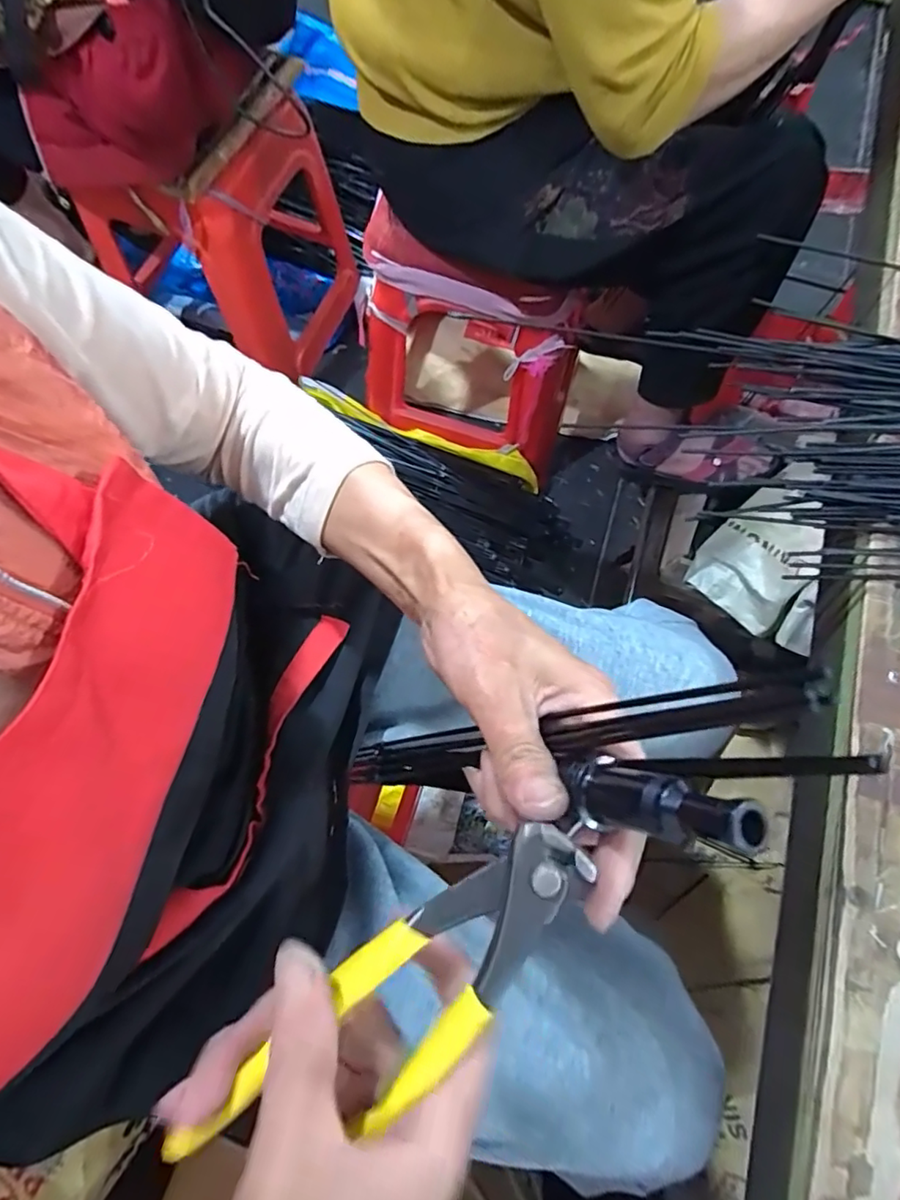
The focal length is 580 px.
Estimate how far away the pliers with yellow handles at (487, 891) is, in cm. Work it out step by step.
Opposite edges: (180, 1159), (524, 824)
Actual size ≈ 15.8 cm
Size in pixels = √((524 − 180)² + (1159 − 824)²) = 480 px
Distance = focal length × actual size ÷ size in pixels = 580 × 15.8 ÷ 480 = 19.1 cm
